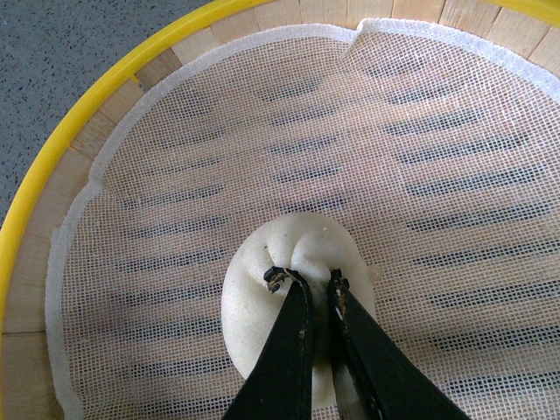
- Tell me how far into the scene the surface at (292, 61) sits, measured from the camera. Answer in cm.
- 15.3 centimeters.
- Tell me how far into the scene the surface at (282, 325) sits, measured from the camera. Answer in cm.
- 7.4 centimeters.
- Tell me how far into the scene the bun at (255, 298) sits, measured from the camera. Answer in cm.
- 9.4 centimeters.
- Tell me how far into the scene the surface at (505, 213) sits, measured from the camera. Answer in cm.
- 13.0 centimeters.
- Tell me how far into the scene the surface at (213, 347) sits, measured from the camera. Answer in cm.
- 13.0 centimeters.
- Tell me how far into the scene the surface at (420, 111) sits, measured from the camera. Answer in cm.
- 14.6 centimeters.
